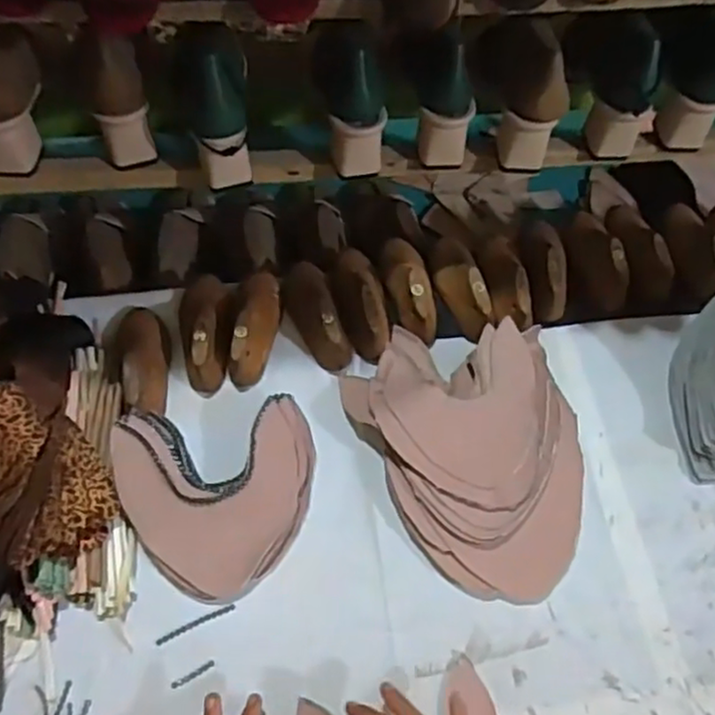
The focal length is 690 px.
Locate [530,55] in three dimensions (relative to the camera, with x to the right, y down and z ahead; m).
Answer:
(0.168, -0.293, 0.667)

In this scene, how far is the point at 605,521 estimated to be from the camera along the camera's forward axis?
66.0cm

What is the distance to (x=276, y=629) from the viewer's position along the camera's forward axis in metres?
0.60

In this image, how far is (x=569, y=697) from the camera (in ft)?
1.90

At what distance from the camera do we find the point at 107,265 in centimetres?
81.1

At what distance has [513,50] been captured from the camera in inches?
27.15

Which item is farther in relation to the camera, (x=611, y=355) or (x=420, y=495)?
(x=611, y=355)

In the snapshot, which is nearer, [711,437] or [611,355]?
[711,437]

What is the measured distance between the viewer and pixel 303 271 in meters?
0.76

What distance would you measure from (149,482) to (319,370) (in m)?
0.21

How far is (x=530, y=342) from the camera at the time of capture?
722 mm

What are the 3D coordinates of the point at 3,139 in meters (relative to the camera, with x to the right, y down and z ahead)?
(-0.337, -0.208, 0.655)

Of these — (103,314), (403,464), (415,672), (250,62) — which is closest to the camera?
(415,672)

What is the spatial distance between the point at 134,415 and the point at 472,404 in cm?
31.8

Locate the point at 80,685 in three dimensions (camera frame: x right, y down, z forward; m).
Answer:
(-0.231, 0.273, 0.574)

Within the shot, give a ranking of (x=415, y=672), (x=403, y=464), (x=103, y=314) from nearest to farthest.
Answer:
1. (x=415, y=672)
2. (x=403, y=464)
3. (x=103, y=314)

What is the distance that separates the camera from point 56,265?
3.089 ft

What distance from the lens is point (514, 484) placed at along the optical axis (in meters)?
0.63

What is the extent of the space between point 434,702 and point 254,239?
53.0 cm

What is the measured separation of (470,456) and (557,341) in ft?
0.63

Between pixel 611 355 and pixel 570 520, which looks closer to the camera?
pixel 570 520

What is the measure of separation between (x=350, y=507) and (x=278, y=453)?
0.09 metres

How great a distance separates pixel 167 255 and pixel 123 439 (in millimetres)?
288
